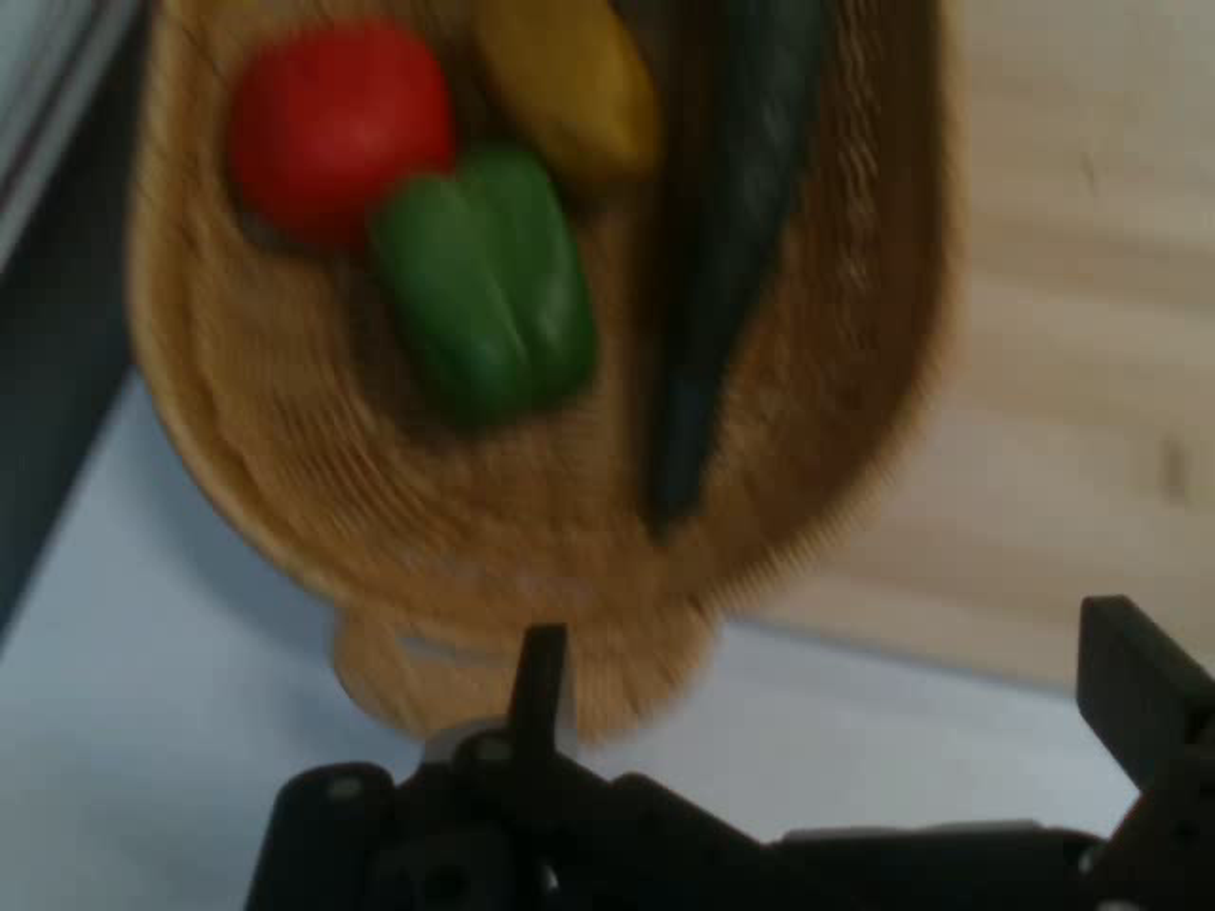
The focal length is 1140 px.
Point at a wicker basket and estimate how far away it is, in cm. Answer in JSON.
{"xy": [287, 513], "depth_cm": 37.9}
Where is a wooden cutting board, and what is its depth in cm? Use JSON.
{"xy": [1064, 378], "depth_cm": 41.2}
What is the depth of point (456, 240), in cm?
36.7
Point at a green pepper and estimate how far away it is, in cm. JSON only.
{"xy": [485, 283], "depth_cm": 36.8}
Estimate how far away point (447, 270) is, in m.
0.365
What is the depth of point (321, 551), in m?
0.373
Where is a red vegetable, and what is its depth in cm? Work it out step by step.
Location: (336, 124)
Edges: (243, 196), (427, 49)
Apparent size = sqrt((427 - 243)^2 + (196 - 49)^2) = 236 px
True size ≈ 8.0 cm
Depth = focal length * true size / apparent size = 1140 * 8.0 / 236 = 38.6 cm
